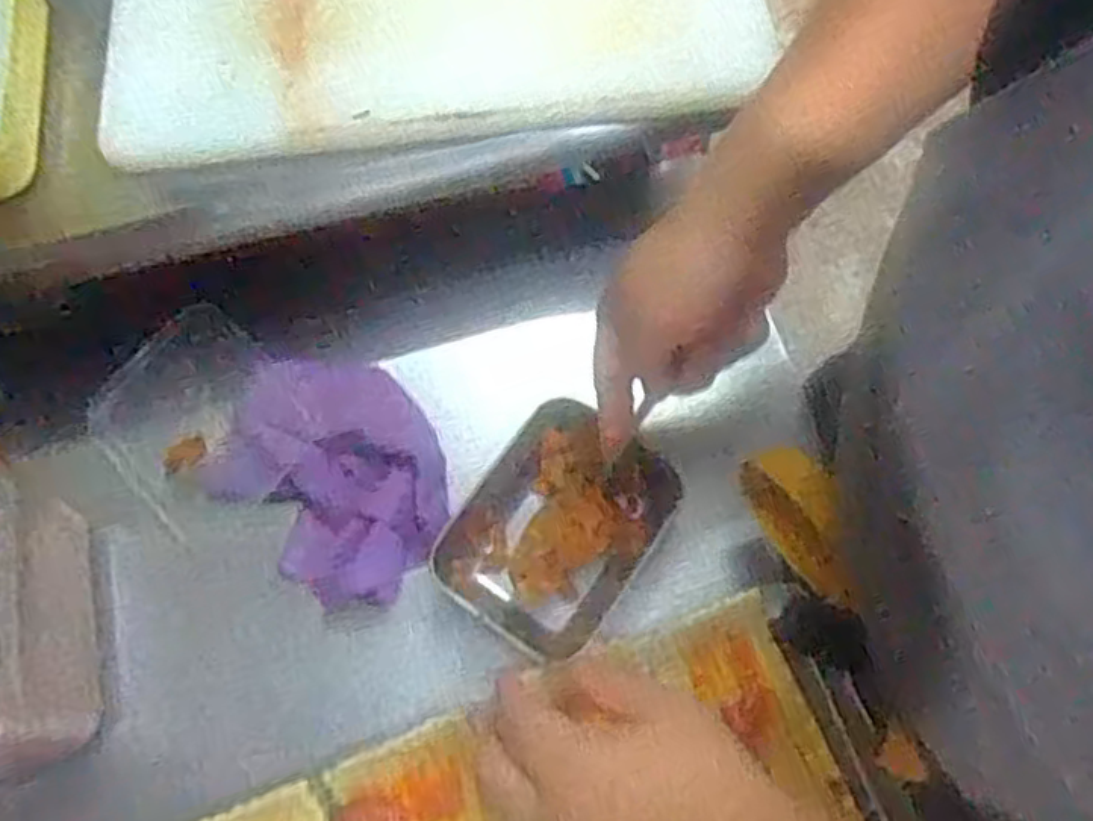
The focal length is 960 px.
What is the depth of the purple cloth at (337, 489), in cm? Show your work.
Edges: (237, 394), (430, 551)
Physical span ≈ 15.3 cm
Span in pixels = sqrt((430 - 237)^2 + (551 - 394)^2) = 249 px
Distance = focal length * physical span / span in pixels = 960 * 15.3 / 249 = 59.0 cm
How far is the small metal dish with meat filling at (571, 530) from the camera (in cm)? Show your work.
Edges: (638, 440), (503, 639)
Physical span ≈ 14.1 cm
Span in pixels = sqrt((638 - 503)^2 + (639 - 440)^2) = 240 px
Distance = focal length * physical span / span in pixels = 960 * 14.1 / 240 = 56.4 cm
